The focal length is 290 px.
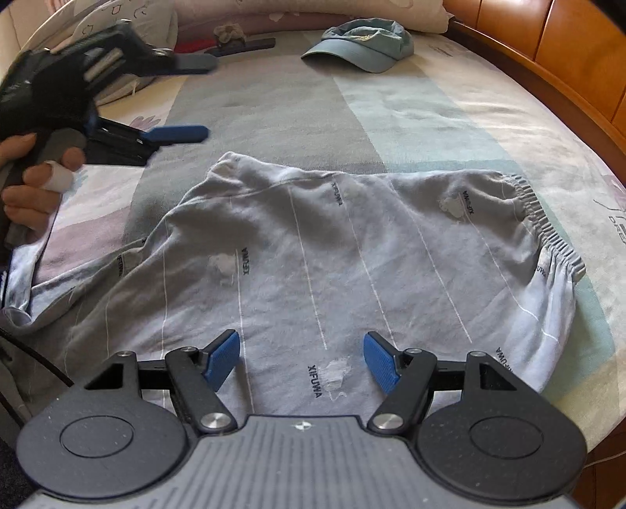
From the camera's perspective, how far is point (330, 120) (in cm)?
29.4

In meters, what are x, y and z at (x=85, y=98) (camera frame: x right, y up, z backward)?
(-0.149, 0.117, -0.132)

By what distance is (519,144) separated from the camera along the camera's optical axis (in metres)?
0.28

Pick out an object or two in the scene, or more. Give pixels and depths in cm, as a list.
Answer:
- grey striped shorts (313, 254): 19.7 cm
- blue cap (364, 45): 38.5 cm
- bedsheet (411, 109): 31.2 cm

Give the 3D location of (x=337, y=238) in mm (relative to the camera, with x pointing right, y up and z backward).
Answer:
(24, 22, -202)

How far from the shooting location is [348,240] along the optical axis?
0.659 ft

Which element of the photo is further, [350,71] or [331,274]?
[350,71]

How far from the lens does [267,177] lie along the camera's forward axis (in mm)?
224

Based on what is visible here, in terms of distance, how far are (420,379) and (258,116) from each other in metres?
0.32

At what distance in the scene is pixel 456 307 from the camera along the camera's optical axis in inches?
6.77

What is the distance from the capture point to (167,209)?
23.1cm

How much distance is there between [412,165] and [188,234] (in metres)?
0.21

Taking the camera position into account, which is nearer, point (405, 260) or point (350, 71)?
point (405, 260)

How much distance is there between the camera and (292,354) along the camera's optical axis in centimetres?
16.3

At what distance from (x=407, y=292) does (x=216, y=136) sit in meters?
0.25

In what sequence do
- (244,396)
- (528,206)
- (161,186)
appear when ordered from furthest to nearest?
(161,186), (528,206), (244,396)

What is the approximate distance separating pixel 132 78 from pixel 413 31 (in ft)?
2.43

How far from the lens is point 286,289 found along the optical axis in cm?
18.5
